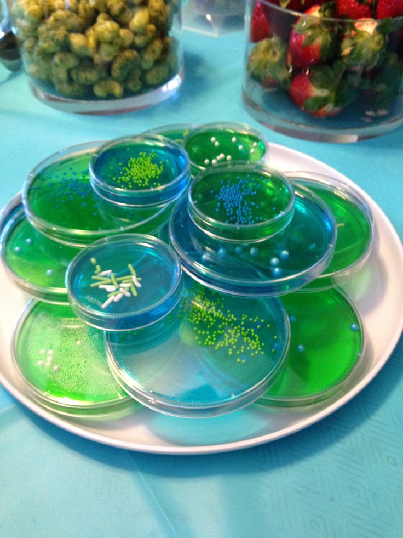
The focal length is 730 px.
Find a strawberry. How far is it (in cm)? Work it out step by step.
Pixel: (321, 91)
Opposite edges: (289, 90), (354, 92)
Apparent span = √((354 − 289)² + (92 − 90)²) = 65 px
Real span ≈ 4.4 cm
Distance from the camera = focal length × real span / apparent span = 730 × 4.4 / 65 = 49.4 cm
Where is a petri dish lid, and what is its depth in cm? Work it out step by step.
Pixel: (203, 353)
Opposite edges: (115, 374), (287, 332)
Apparent span = √((287 − 115)² + (374 − 332)²) = 177 px
Real span ≈ 8.9 cm
Distance from the camera = focal length × real span / apparent span = 730 × 8.9 / 177 = 36.7 cm
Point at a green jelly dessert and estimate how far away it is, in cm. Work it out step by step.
Pixel: (80, 203)
Opposite edges: (26, 182), (155, 230)
Apparent span = √((155 − 26)² + (230 − 182)²) = 138 px
Real span ≈ 8.1 cm
Distance from the camera = focal length × real span / apparent span = 730 × 8.1 / 138 = 42.8 cm
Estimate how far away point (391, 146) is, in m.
0.522
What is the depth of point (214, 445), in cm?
33.5
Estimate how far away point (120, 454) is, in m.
0.343
